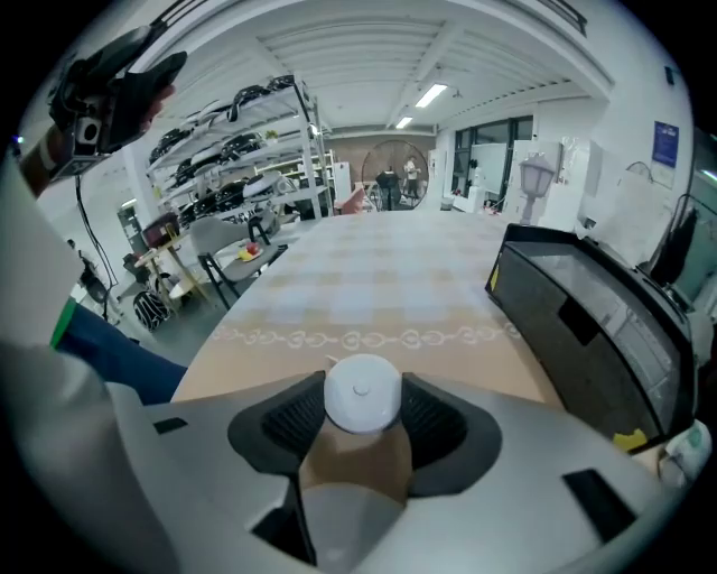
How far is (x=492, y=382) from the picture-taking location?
10.6cm

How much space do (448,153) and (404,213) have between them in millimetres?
6254

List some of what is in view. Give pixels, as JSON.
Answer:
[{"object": "black flat case", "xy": [594, 325]}, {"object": "small round white tape measure", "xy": [362, 392]}]

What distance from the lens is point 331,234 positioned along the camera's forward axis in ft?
1.178

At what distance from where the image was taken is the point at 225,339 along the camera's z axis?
0.494 feet

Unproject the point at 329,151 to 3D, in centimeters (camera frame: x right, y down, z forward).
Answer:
(-114.4, -476.0, 476.7)

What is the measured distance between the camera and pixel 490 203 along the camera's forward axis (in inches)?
130.70

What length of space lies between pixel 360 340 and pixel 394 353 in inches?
1.31

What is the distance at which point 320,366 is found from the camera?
130 mm

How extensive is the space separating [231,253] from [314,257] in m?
1.835

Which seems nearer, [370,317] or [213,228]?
[370,317]

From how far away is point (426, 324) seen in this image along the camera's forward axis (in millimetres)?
159

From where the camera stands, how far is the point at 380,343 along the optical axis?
14.6cm

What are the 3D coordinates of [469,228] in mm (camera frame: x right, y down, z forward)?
(259, -153, 358)

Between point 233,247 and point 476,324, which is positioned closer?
point 476,324

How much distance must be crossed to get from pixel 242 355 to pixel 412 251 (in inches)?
10.77

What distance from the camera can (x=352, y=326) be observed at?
161 millimetres

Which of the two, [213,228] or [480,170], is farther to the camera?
[480,170]
